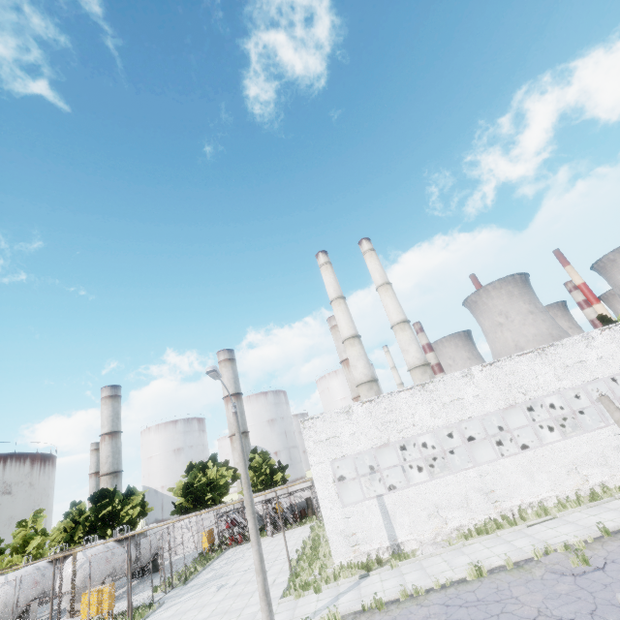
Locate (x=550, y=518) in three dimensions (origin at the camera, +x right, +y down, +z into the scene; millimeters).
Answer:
(11594, 10054, 14930)

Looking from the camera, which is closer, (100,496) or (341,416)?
(341,416)

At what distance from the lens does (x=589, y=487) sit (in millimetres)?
16688

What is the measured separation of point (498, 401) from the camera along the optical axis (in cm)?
1891

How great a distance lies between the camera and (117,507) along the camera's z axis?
39.2 meters

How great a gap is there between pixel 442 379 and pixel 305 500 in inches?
933

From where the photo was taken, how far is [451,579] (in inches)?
477

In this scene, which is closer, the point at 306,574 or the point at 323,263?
the point at 306,574

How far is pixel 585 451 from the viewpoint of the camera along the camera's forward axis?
1736cm

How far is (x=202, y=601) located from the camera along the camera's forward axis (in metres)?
18.4

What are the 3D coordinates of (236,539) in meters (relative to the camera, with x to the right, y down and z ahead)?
(-7.82, 24.48, 33.12)

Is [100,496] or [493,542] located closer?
[493,542]

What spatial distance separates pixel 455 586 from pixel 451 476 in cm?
659

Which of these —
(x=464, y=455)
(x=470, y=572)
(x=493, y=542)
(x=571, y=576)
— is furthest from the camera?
(x=464, y=455)

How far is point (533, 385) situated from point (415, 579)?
12952 mm

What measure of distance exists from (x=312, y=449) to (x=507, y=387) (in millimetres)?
12642

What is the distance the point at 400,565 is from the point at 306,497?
24.8 m

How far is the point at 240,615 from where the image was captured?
14.8 meters

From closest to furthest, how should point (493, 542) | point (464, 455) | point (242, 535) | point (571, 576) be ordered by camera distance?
point (571, 576), point (493, 542), point (464, 455), point (242, 535)

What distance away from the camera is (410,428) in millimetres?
18844

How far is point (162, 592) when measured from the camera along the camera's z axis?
2281 cm

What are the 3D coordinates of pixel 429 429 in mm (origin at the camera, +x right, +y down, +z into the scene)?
(7218, 7218, 18703)

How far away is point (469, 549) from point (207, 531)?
27.6 meters
